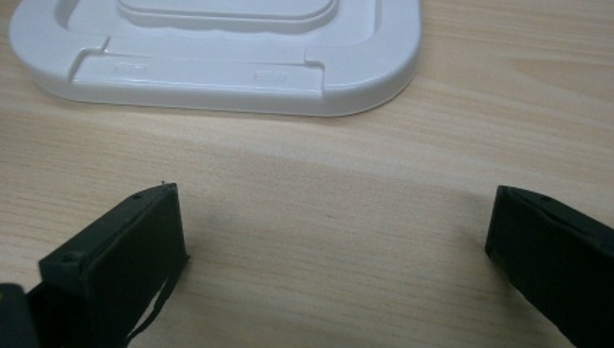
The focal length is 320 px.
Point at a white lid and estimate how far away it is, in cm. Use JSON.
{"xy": [217, 50], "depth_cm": 12.8}
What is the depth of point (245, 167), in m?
0.111
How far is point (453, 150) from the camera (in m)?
0.114
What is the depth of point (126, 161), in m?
0.112
